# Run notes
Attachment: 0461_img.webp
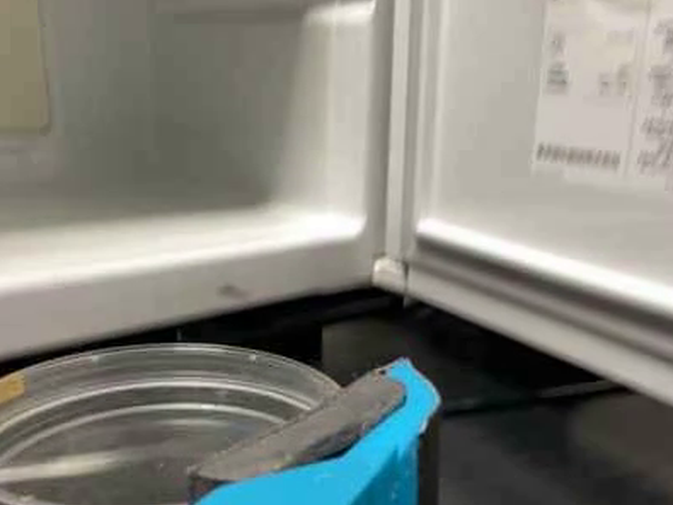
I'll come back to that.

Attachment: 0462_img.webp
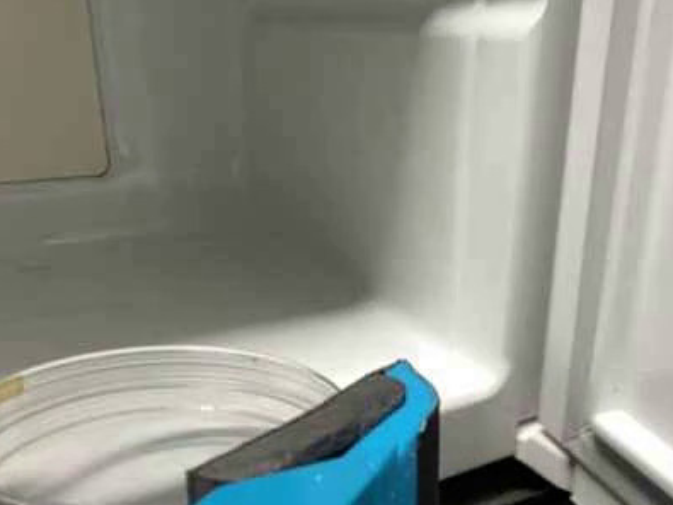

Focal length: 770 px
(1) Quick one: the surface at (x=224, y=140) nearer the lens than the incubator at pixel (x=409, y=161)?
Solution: No
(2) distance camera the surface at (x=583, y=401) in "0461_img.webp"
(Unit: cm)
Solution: 44.0
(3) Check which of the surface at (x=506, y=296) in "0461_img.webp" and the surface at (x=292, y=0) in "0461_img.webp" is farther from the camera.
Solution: surface at (x=292, y=0) in "0461_img.webp"
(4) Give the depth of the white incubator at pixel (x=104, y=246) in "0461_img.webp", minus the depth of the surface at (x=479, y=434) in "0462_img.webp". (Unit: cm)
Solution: 12.9
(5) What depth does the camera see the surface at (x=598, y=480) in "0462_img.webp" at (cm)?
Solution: 28.8
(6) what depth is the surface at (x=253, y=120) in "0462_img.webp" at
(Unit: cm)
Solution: 53.9
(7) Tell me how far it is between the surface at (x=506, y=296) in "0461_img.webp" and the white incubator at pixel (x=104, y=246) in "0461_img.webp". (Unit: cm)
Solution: 23.3
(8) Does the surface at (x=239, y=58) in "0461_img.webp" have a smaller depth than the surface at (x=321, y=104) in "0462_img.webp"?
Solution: No
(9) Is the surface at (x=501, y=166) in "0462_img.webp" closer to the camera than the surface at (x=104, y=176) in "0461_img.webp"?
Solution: Yes
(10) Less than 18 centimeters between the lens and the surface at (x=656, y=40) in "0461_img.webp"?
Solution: No
